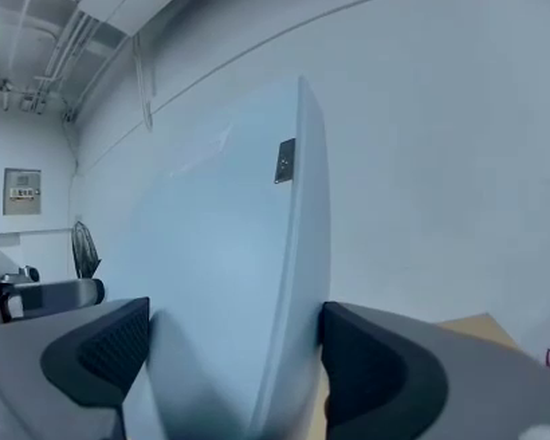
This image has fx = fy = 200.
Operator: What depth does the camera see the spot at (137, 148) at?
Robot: approx. 1.265 m
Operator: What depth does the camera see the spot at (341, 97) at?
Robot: approx. 0.748 m
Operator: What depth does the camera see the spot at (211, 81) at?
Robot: approx. 0.980 m
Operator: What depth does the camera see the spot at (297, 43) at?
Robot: approx. 0.787 m
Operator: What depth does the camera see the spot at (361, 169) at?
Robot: approx. 0.748 m
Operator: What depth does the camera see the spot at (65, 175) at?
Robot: approx. 1.731 m
